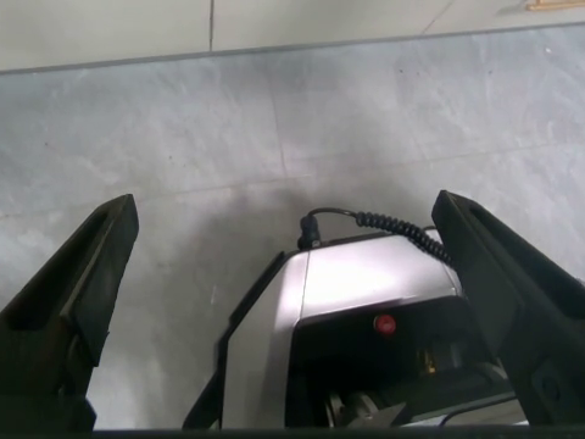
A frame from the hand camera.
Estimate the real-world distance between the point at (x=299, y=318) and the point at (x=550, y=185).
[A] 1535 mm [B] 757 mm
[B] 757 mm
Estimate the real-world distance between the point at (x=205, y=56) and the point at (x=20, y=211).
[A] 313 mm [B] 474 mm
[B] 474 mm
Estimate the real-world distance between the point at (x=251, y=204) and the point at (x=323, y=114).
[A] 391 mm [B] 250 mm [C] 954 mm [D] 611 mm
[B] 250 mm
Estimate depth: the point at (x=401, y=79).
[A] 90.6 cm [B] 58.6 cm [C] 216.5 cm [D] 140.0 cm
[A] 90.6 cm
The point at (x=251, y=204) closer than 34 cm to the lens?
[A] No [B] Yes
[A] No
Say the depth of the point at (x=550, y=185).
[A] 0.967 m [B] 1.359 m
[A] 0.967 m
